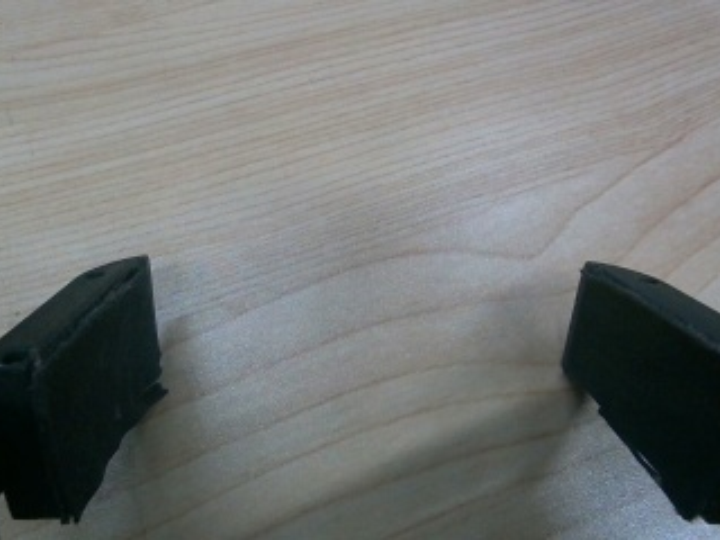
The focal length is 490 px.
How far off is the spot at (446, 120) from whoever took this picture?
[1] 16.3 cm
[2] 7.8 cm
[1] 16.3 cm
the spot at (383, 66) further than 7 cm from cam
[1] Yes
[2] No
[1] Yes
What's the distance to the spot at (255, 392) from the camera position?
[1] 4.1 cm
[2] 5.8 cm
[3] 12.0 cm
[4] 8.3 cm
[3] 12.0 cm
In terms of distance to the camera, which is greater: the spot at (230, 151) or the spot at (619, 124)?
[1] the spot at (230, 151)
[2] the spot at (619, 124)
[2] the spot at (619, 124)
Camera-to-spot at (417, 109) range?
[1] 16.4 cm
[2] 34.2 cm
[1] 16.4 cm
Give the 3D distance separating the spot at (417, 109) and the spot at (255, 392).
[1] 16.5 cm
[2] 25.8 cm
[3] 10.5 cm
[3] 10.5 cm
